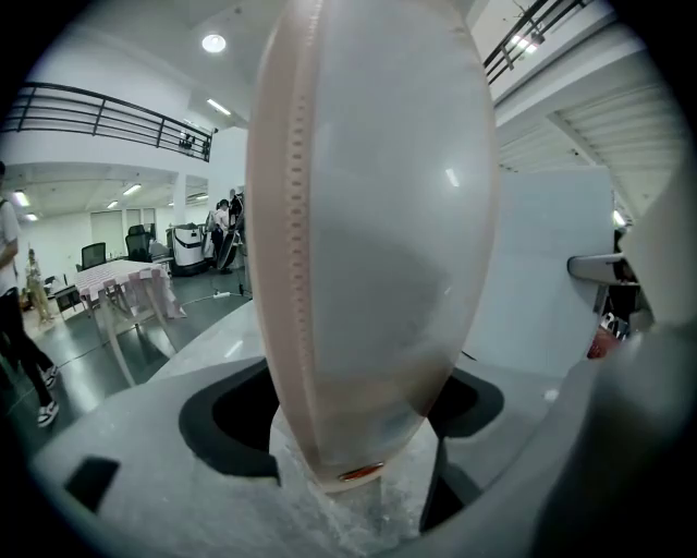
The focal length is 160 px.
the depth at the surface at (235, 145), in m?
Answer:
The camera is 3.054 meters from the surface at (235, 145).
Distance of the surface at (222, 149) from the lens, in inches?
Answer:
120.9 inches.
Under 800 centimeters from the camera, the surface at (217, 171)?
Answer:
Yes
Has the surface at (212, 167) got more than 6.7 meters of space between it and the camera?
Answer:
No
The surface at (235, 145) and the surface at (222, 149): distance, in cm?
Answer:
That's roughly 44.5 centimeters.
